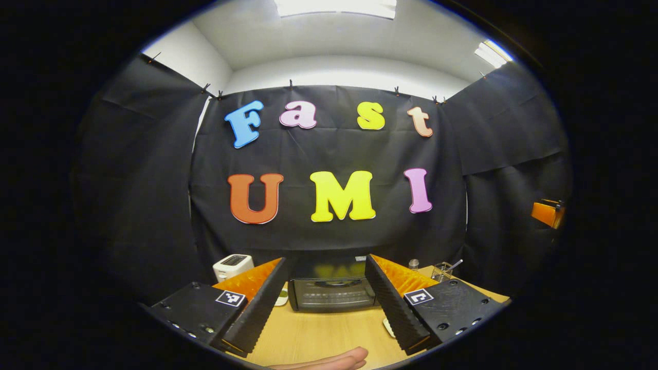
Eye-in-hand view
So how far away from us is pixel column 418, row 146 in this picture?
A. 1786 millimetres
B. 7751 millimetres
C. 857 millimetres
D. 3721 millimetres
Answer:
C
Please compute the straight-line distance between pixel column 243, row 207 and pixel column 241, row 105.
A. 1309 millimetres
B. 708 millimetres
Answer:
B
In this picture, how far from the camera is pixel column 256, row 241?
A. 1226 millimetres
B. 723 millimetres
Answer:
B
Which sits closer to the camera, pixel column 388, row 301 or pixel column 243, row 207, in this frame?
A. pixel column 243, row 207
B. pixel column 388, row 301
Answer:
B
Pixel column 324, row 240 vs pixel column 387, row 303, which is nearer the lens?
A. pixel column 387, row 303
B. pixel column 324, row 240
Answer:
A
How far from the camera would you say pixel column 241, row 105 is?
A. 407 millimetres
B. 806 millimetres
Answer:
B
